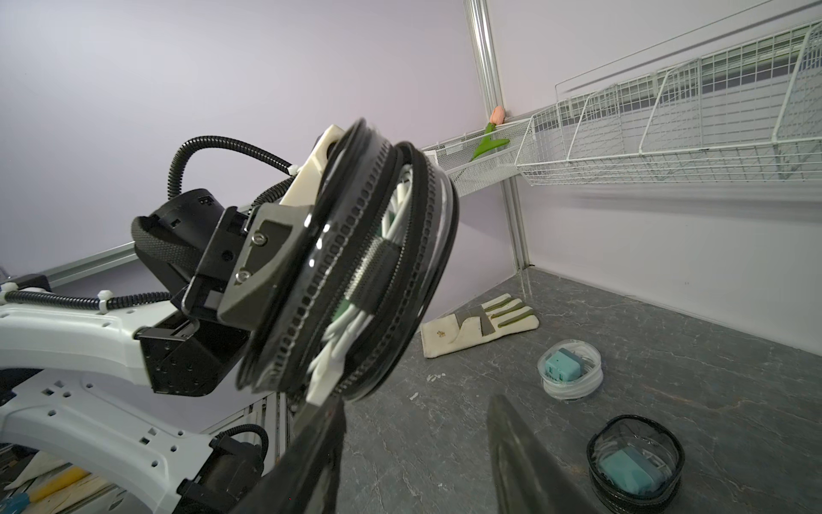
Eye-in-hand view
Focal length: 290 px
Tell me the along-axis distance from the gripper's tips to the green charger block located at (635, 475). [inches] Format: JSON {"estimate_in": 4.5}
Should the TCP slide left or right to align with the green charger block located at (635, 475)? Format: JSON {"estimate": "right"}
